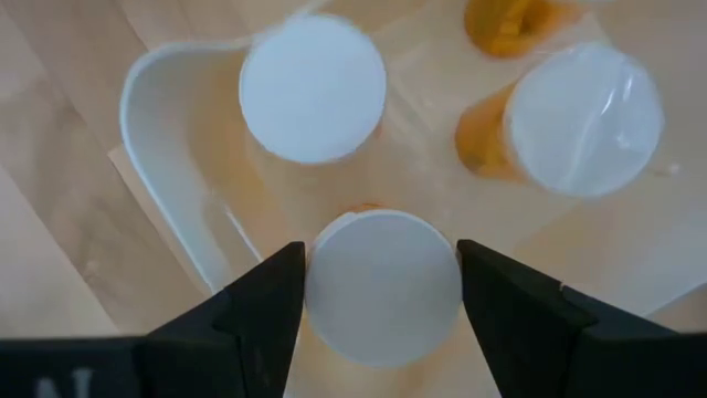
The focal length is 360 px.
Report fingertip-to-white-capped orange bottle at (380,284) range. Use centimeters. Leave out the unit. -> 1.4
